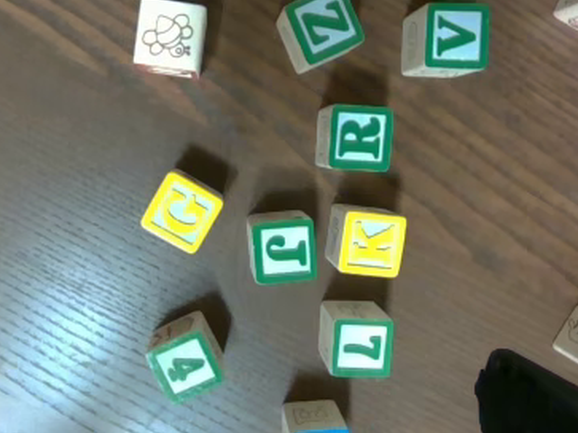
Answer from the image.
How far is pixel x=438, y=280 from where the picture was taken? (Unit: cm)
29.7

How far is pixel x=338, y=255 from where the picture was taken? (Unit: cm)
25.6

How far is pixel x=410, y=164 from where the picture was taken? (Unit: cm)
28.5

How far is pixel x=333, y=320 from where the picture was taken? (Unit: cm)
26.4

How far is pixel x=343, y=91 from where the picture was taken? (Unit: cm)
27.5

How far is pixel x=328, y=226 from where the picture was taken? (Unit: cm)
28.2

